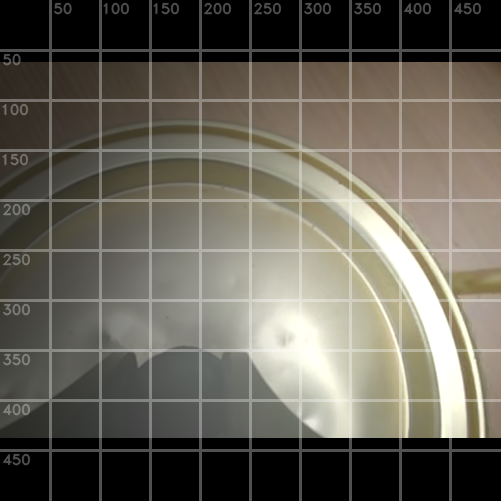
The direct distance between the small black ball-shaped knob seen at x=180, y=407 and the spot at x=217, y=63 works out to 7in.
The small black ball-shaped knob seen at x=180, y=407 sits 4in from the camera.
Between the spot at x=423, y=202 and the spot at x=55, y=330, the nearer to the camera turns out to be the spot at x=55, y=330.
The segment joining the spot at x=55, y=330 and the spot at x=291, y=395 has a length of 3in.
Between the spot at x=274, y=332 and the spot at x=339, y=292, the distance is 1in.
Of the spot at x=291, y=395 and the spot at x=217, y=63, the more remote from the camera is the spot at x=217, y=63.
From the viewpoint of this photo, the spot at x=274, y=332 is 6in away.
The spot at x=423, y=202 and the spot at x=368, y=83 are 3in apart.
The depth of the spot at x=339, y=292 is 6in.
